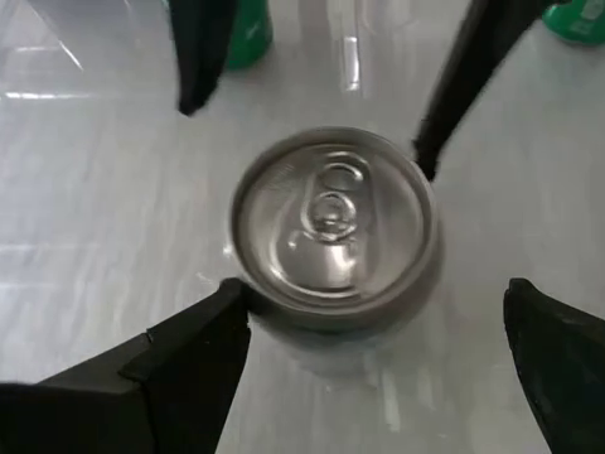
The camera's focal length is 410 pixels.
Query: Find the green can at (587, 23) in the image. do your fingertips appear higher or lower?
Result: Lower
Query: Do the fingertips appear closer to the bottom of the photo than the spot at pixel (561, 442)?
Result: No
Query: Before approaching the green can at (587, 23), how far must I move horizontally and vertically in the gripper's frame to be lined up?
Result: 154 millimeters right, then 94 millimeters up
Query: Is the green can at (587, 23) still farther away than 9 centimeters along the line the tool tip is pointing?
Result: Yes
